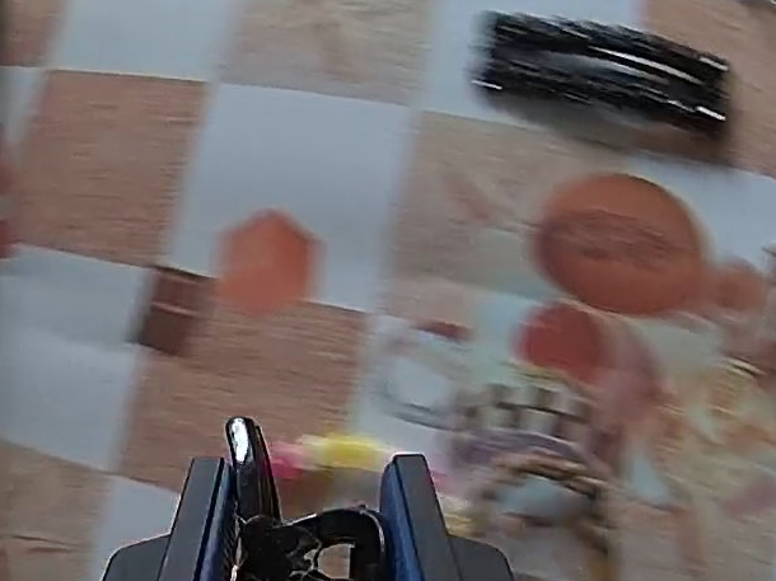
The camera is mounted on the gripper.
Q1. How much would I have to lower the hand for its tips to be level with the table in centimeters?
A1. roughly 9.0 cm

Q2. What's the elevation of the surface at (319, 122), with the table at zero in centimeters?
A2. roughly 0.0 cm

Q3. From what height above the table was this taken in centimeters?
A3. roughly 22.1 cm

